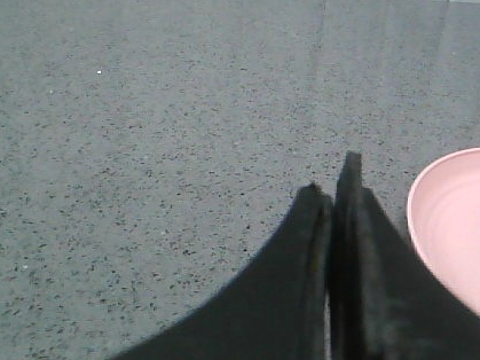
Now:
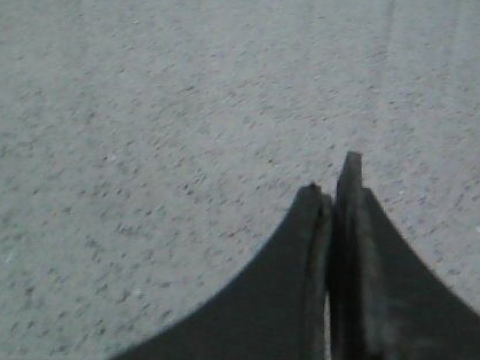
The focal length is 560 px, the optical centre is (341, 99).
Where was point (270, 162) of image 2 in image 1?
[191, 249]
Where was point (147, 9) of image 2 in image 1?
[65, 73]
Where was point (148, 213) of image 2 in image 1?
[66, 325]
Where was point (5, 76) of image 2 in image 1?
out of view
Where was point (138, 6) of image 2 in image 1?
[55, 69]
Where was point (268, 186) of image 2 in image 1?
[188, 278]
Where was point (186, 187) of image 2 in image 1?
[105, 289]
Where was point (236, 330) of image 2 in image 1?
on the gripper
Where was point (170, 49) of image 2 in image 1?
[89, 121]
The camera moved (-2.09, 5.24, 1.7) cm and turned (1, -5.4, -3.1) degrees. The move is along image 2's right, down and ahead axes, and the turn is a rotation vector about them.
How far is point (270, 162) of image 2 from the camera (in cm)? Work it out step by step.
In image 1: (191, 249)
Lens distortion: small
With the camera's turn undone = (191, 249) rotated by (-1, 5.4, 3.1) degrees = (238, 249)
Parallax in y = 249 - 162 = 87 px
Pixels from centre = 249 - 99 = 150 px
Depth = (focal length · move down - pixels from centre · move ahead) / parallax = (560 · 5.24 - 150 · 1.7) / 87 = (2934.4 - 255) / 87 = 2679.4 / 87 = 30.8 cm
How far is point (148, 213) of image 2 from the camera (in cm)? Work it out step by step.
In image 1: (66, 325)
Lens distortion: small
With the camera's turn undone = (66, 325) rotated by (-1, 5.4, 3.1) degrees = (116, 314)
Parallax in y = 314 - 213 = 101 px
Pixels from centre = 314 - 99 = 215 px
Depth = (focal length · move down - pixels from centre · move ahead) / parallax = (560 · 5.24 - 215 · 1.7) / 101 = (2934.4 - 365.5) / 101 = 2568.9 / 101 = 25.4 cm
